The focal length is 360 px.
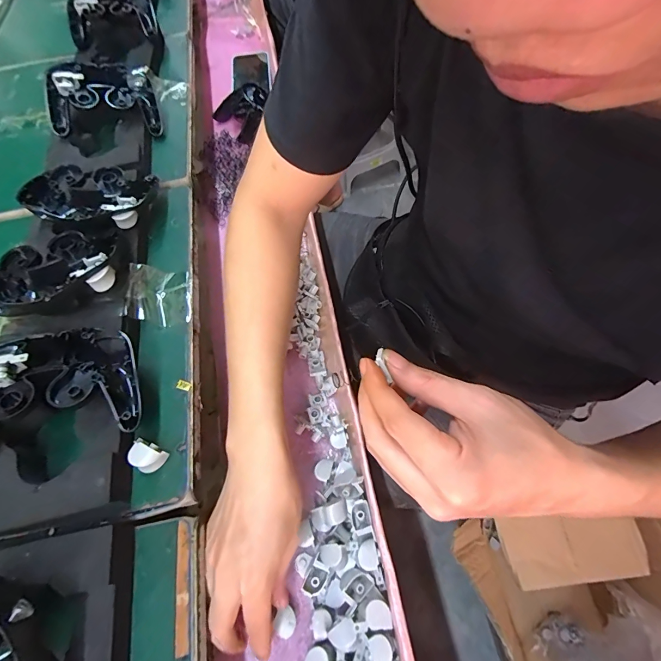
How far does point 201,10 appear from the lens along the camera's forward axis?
0.93 meters

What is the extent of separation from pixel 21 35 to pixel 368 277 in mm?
973

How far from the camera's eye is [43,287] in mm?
362

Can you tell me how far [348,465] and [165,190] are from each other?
0.43m

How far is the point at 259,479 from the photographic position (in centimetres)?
29.9

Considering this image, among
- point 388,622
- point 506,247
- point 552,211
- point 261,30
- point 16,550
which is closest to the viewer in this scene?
point 552,211

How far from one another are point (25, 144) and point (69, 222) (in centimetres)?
31.5

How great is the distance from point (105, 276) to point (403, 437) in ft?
1.04

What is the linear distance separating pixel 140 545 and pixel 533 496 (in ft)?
0.97

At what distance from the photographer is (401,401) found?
217 millimetres

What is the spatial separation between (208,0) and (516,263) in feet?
3.86

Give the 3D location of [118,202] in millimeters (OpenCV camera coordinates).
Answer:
(-248, -150, 424)

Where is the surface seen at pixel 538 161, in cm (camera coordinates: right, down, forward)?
(10.8, -8.7, 18.8)

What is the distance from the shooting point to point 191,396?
1.155 feet

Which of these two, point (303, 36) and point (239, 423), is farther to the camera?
point (239, 423)

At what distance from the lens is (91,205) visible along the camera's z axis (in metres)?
0.44

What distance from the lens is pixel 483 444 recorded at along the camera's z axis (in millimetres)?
199

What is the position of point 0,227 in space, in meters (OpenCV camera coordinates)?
(-0.450, -0.140, 0.496)

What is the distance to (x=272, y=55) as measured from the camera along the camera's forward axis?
0.80 metres

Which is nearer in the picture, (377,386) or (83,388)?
(377,386)

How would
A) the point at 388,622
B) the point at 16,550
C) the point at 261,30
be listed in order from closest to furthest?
the point at 16,550 < the point at 388,622 < the point at 261,30

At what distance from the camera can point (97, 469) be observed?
11.54 inches
